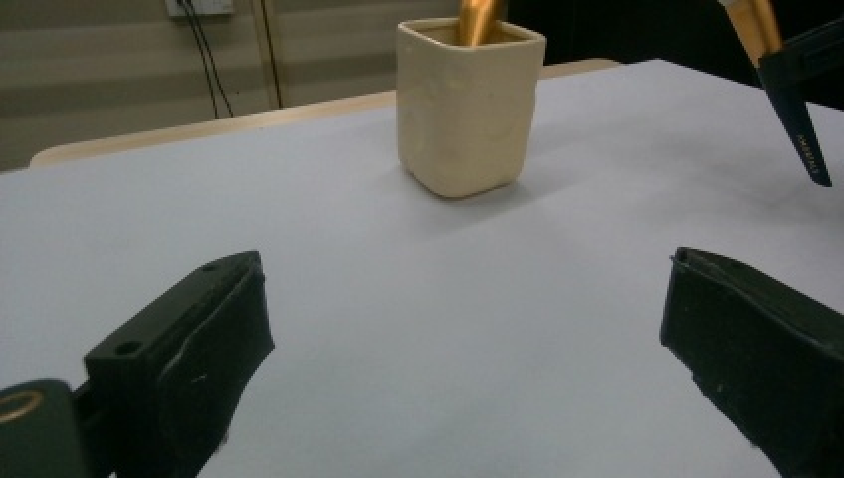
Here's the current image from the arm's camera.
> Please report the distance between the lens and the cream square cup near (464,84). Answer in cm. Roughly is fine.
26 centimetres or so.
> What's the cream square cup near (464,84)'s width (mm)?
About 98 millimetres.
